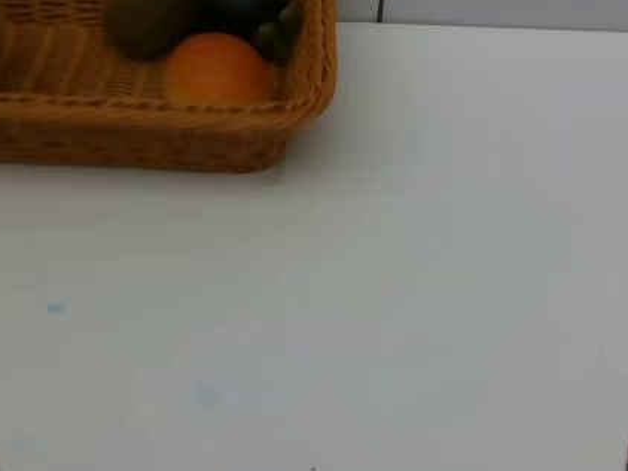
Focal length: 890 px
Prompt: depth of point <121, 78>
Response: Approximately 67.3 centimeters.

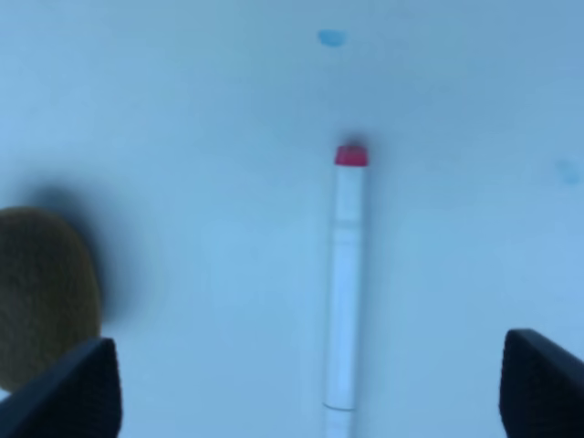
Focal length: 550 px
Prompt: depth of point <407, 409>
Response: Approximately 27.7 centimeters.

